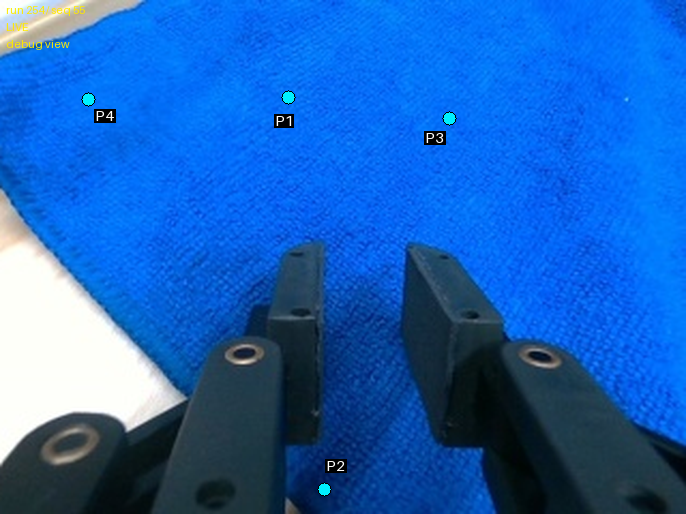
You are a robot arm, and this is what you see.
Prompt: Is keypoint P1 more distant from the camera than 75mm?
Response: Yes.

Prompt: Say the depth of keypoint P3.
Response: 170mm.

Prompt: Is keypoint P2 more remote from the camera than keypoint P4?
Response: No.

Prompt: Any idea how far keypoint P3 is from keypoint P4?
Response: 118mm.

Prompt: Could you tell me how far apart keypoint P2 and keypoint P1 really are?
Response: 122mm.

